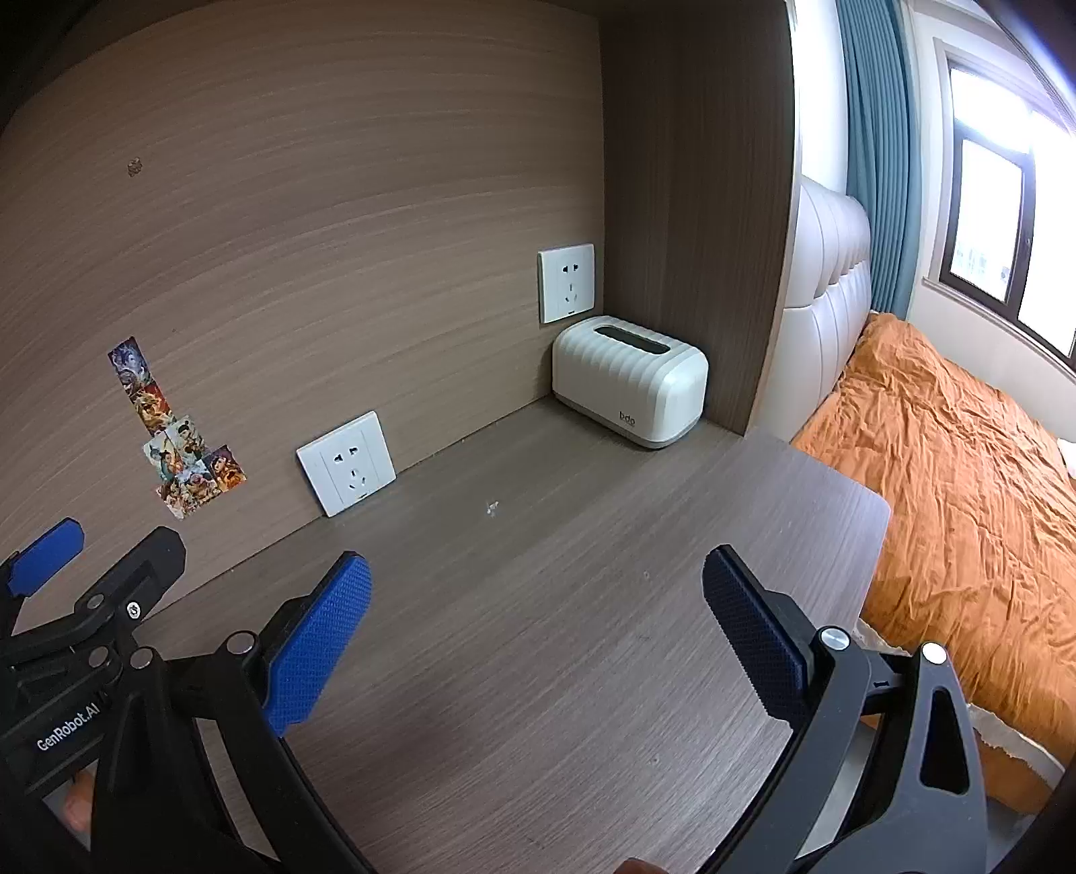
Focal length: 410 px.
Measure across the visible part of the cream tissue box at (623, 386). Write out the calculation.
True size ≈ 12.4 cm
Endpoints: (608, 428), (646, 328)
Apparent size = √((646 - 608)² + (428 - 328)²) = 107 px
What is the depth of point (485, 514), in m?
0.38
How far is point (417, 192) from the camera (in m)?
0.30
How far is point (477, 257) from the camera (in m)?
0.37
